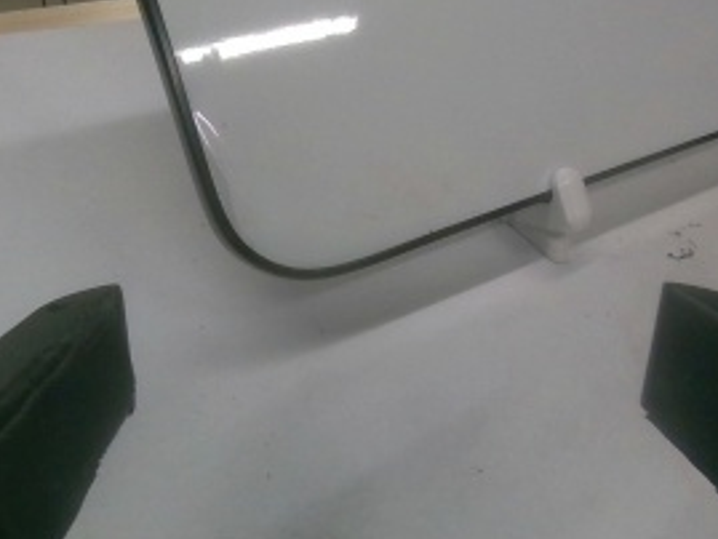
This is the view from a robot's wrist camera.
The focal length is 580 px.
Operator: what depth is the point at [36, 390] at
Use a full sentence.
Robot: The point at [36, 390] sits 6.5 cm from the camera.
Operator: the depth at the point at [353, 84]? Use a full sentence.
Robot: Seen from the camera, the point at [353, 84] lies at a depth of 17.6 cm.
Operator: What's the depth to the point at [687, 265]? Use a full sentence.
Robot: In camera coordinates, the point at [687, 265] has a depth of 23.2 cm.
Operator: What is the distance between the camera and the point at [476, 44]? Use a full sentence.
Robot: Measured from the camera, the point at [476, 44] is 19.5 cm away.
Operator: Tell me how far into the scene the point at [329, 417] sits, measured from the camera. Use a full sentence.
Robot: The camera depth at the point at [329, 417] is 17.2 cm.
